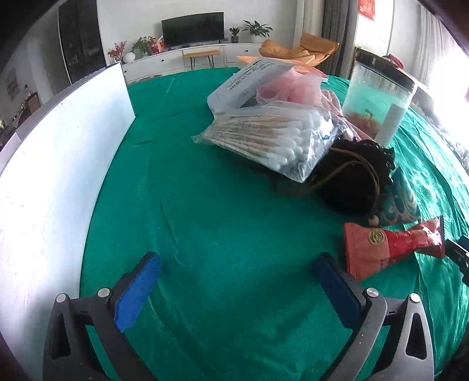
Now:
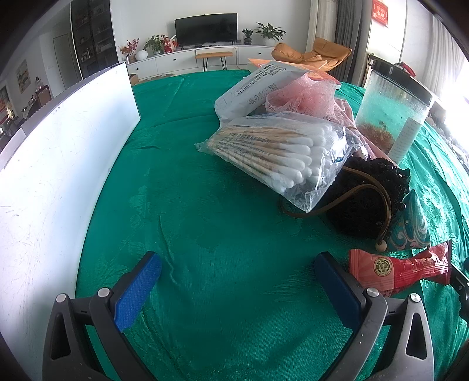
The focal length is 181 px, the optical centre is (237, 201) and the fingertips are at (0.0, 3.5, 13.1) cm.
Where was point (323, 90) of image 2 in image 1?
[310, 81]
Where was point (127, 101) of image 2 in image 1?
[122, 99]
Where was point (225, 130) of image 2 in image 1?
[220, 122]
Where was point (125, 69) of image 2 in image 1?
[119, 68]
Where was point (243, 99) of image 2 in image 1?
[235, 93]
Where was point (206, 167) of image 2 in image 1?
[203, 157]
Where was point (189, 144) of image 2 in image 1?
[185, 137]
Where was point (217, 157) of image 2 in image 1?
[214, 146]
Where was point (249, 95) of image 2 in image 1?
[240, 89]
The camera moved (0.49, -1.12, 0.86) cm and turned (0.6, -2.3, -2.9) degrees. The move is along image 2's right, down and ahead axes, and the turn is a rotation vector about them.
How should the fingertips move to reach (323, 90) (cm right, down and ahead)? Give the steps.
Match in image 1: (310, 81)
Lens distortion: too large to triangulate
Estimated depth ≈ 14.4 cm
Right of the camera ≈ 8.9 cm
Down from the camera ≈ -11.4 cm
Offset = (right, down, depth) − fingertips = (8.9, -11.4, 14.4) − (0.0, 3.5, 13.1) = (8.9, -14.9, 1.3) cm
Is that point where the fingertips would close? no
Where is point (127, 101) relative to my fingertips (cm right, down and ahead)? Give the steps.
Match in image 1: (122, 99)
Lens distortion: too large to triangulate
Estimated depth ≈ 17.7 cm
Right of the camera ≈ -14.4 cm
Down from the camera ≈ -13.1 cm
Offset = (right, down, depth) − fingertips = (-14.4, -13.1, 17.7) − (0.0, 3.5, 13.1) = (-14.4, -16.6, 4.6) cm
Is that point where the fingertips would close? no
